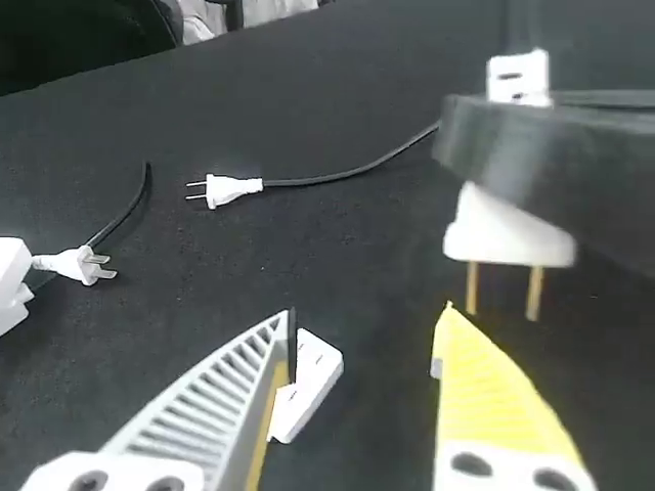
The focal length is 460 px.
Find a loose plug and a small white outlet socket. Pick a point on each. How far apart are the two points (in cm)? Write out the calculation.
Loose plug: pixel (230, 190), depth ≈ 29.1 cm
Small white outlet socket: pixel (306, 384), depth ≈ 20.3 cm
Difference in the image plane ≈ 10.9 cm
Depth difference = 29.1 - 20.3 = 8.8 cm
Straight-line distance = sqrt(difference in the image plane^2 + depth difference^2) = sqrt(10.9^2 + 8.8^2) = 14.0 cm
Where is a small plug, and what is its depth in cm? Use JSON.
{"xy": [83, 264], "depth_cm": 24.5}
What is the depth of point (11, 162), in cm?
33.5
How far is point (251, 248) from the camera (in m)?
0.266
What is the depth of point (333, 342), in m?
0.234
